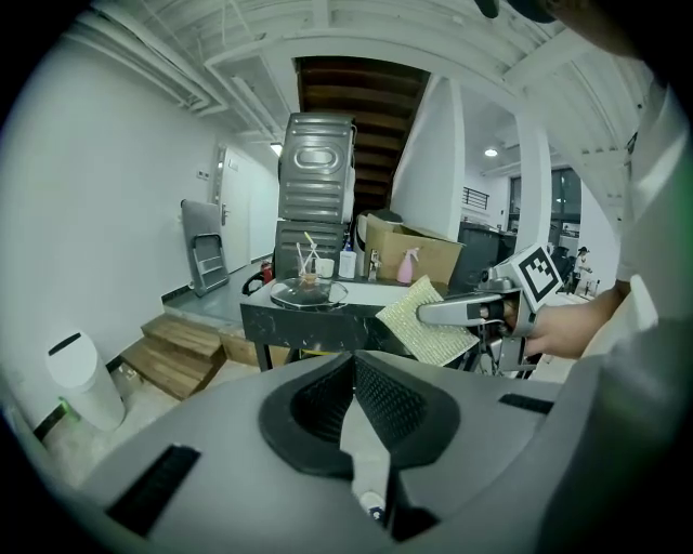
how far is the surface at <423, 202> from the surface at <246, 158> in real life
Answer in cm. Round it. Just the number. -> 313
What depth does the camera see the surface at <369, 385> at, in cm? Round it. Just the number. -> 9
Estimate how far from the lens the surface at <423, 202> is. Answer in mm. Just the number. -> 1535
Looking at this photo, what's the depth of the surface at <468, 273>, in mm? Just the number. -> 1315
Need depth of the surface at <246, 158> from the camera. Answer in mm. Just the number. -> 2370
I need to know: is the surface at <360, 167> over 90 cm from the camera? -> yes
